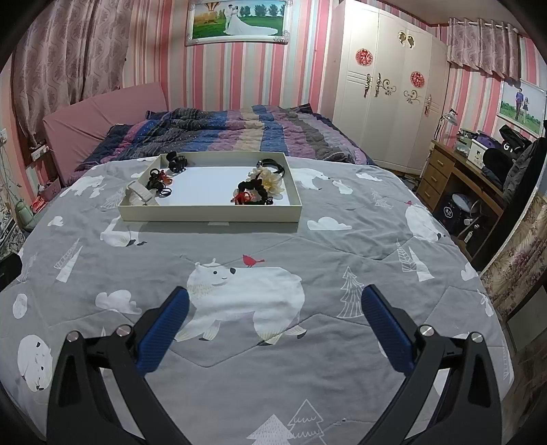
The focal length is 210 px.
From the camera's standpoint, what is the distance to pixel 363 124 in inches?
83.83

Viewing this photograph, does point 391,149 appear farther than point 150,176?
Yes

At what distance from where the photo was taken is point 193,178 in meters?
0.45

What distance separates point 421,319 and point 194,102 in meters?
3.17

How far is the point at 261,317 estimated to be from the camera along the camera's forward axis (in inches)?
8.80

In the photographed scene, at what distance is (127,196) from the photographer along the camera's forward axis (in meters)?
0.33

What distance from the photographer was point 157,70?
2.01m

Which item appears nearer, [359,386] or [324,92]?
[359,386]

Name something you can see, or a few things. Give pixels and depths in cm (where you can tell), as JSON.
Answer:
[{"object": "white band", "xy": [140, 195]}, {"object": "striped quilt", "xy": [232, 130]}, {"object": "shallow white tray", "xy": [209, 216], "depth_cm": 33.3}, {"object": "cluttered wooden desk", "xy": [468, 171]}, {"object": "white wardrobe", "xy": [386, 89], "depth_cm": 181.8}]

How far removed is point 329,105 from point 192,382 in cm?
272.7

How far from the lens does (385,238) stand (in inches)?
13.53

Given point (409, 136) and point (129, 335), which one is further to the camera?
point (409, 136)

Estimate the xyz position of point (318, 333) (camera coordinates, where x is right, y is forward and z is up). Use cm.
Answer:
(5.0, 21.1, -12.2)

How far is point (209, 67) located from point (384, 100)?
2267 millimetres

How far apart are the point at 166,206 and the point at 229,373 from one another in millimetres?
263

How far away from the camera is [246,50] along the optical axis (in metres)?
2.02

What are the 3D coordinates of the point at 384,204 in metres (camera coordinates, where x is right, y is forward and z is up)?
(0.251, 0.428, 0.045)

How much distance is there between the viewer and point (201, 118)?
62.39 inches
